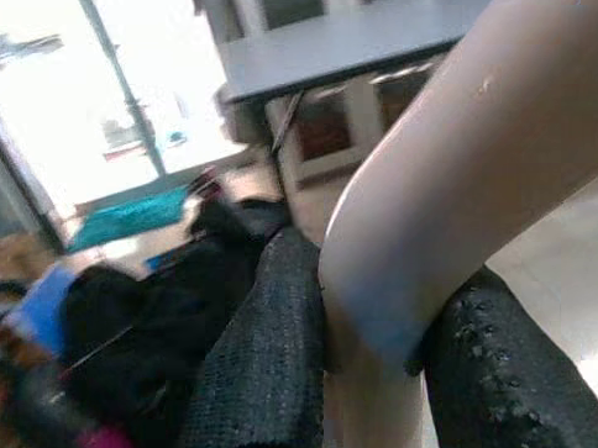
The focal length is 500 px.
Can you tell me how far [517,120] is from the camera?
5.8 cm

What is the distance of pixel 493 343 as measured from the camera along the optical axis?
0.204 feet

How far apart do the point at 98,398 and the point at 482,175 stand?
1.08 meters

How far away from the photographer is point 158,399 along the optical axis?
0.98m

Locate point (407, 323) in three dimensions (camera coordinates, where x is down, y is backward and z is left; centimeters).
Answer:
(1.5, -7.5, -1.6)

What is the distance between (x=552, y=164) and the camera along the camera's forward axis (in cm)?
5.9

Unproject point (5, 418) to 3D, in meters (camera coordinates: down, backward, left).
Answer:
(0.384, -1.025, 0.576)

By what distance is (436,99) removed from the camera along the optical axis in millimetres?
64

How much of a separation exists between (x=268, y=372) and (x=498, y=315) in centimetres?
3.2

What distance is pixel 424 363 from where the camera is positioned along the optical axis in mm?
80

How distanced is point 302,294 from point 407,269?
0.051ft

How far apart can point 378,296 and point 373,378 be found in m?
0.02

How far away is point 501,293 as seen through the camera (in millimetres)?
71

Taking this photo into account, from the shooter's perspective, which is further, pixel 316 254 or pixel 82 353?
pixel 82 353

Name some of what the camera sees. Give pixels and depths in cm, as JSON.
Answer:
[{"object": "beige grip", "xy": [484, 136], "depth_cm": 6.0}]

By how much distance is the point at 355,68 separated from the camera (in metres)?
1.00

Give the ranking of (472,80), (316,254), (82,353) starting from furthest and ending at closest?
(82,353), (316,254), (472,80)

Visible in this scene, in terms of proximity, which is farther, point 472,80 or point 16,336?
point 16,336
